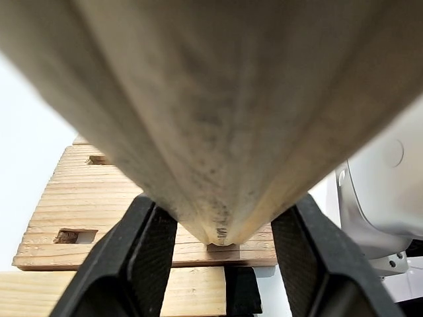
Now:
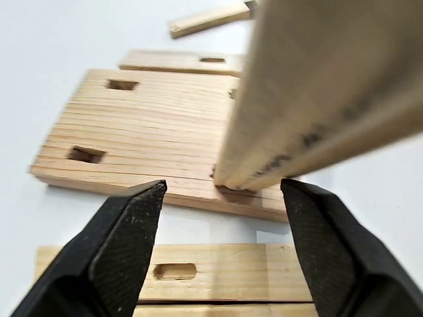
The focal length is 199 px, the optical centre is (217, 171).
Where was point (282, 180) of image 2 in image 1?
on the gripper
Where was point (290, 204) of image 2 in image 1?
on the gripper
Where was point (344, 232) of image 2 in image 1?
on the gripper
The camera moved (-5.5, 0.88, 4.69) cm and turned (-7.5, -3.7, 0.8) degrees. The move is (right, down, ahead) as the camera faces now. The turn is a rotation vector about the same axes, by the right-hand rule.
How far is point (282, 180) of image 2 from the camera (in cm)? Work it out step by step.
In image 1: it moves with the camera, so can't triangulate
Depth by eye ≈ 9.4 cm
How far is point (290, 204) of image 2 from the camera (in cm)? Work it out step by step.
In image 1: it moves with the camera, so can't triangulate
Depth by eye ≈ 8.6 cm
